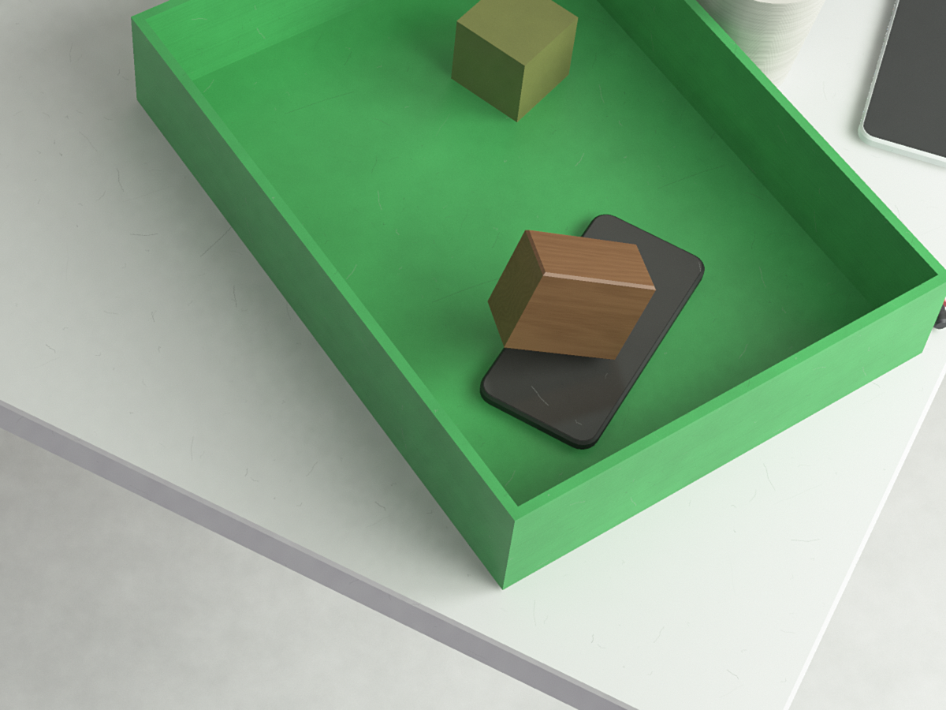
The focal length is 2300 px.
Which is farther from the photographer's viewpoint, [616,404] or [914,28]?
[914,28]

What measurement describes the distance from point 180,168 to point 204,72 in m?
0.073

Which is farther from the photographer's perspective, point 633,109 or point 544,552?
point 633,109

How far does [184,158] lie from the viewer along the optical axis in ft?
4.552

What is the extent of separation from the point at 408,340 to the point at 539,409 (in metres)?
0.089

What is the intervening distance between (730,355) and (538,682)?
23.3 cm

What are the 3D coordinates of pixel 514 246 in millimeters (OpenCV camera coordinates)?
(25, -65, 1372)

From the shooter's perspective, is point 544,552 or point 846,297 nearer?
point 544,552

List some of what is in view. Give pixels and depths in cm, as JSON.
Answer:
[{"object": "block", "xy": [570, 295], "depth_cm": 126.6}]

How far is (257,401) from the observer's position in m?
1.301

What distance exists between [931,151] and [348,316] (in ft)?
1.330

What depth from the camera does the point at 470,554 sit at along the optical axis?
4.122 feet

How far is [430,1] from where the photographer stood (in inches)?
58.15

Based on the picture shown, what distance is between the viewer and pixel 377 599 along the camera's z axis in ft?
4.112

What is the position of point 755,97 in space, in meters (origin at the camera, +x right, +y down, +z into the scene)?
(0.169, -0.154, 1.375)

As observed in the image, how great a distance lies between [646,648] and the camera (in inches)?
48.50

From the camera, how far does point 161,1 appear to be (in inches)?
57.65

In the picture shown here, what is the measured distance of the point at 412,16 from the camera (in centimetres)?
146.9
